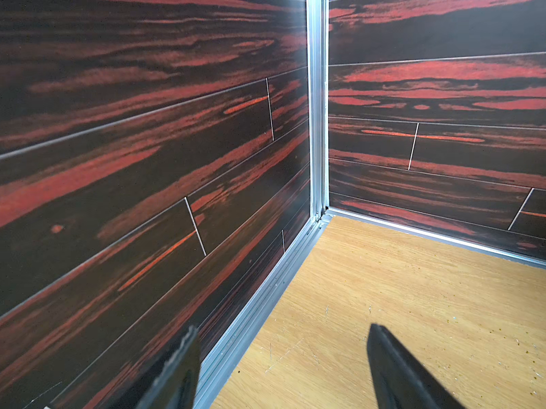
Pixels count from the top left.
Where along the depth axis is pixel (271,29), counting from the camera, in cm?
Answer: Its depth is about 39.4 centimeters.
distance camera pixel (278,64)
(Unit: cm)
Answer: Around 43.1 centimeters.
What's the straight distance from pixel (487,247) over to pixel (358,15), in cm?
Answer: Straight line: 56.1 centimeters.
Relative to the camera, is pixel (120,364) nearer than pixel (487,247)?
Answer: yes
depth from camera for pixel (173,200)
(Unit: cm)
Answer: It's about 31.3 centimeters away.
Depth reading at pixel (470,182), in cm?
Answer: Depth: 48.6 centimeters.
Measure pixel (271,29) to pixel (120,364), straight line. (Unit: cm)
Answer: My estimate is 52.1 centimeters.
